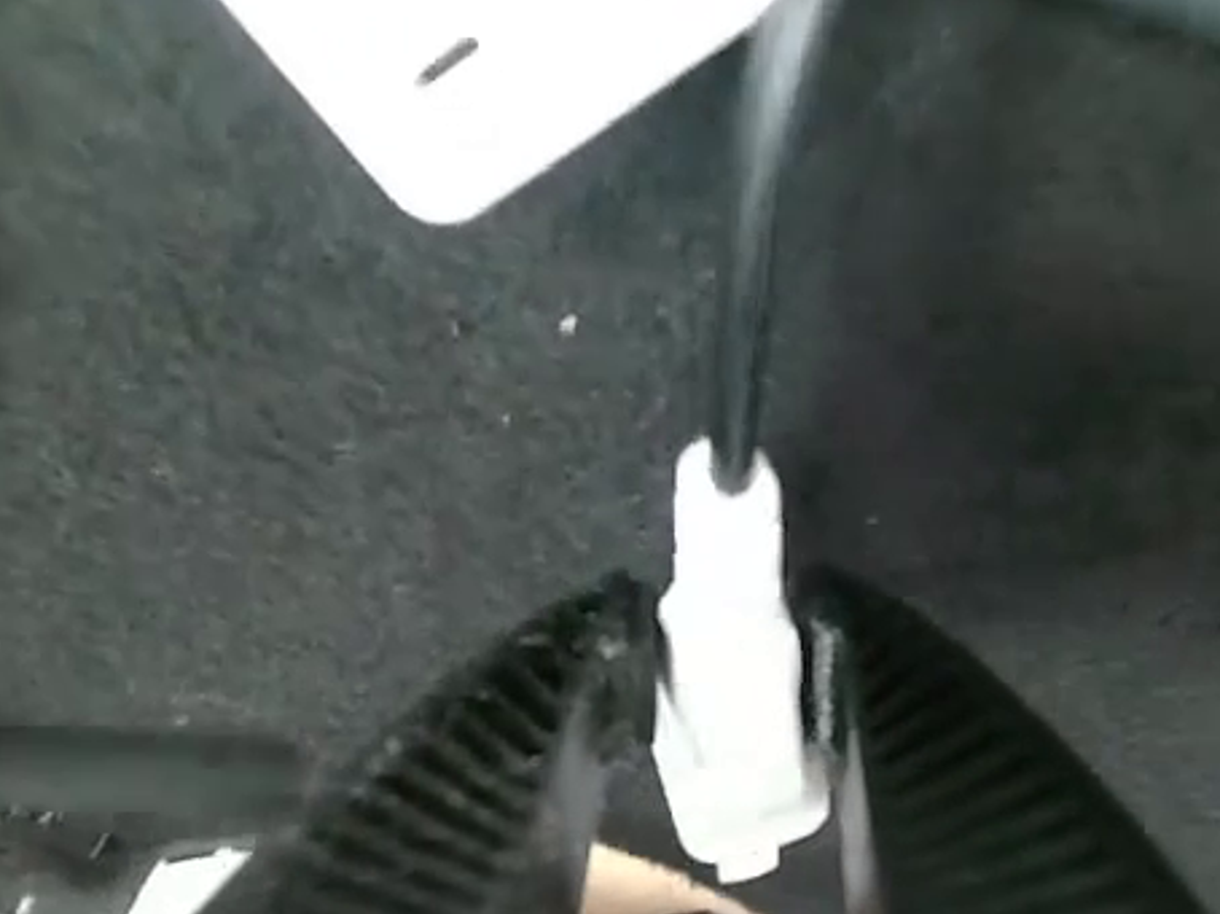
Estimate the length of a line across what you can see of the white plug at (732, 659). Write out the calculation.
Actual size: about 1.3 cm
Edges: (667, 670), (803, 648)
Size in the image = sqrt((803 - 667)^2 + (670 - 648)^2) = 138 px
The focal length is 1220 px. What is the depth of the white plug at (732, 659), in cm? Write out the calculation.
Depth = focal length * actual size / size in the image = 1220 * 1.3 / 138 = 11.5 cm
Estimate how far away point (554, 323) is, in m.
0.117
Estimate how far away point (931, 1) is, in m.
0.093
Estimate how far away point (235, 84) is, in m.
0.106
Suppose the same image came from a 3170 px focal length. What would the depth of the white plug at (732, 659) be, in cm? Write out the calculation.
Depth = focal length * actual size / size in the image = 3170 * 1.3 / 138 = 29.9 cm
